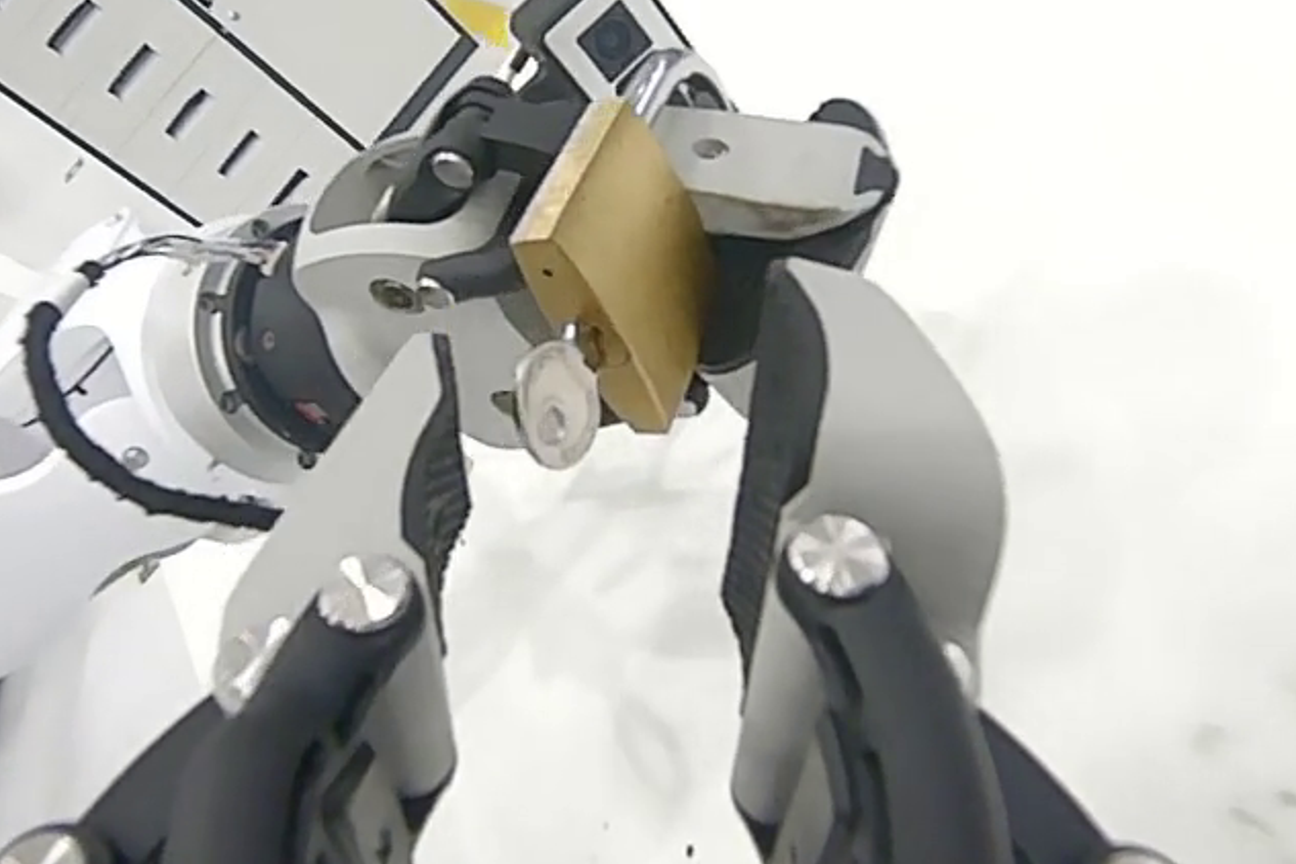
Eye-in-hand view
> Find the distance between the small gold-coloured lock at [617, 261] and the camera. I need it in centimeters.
15.3cm
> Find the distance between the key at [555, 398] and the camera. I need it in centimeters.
14.7cm
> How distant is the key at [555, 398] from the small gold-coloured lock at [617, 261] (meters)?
0.024m
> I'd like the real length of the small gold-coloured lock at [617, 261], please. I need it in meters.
0.044m
